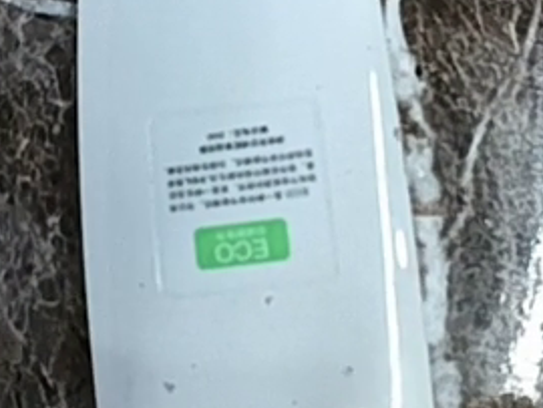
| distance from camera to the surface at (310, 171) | 110 mm. |
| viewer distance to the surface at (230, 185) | 110 mm. |
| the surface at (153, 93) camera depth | 113 mm. |
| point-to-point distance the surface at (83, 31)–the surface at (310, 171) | 48 mm. |
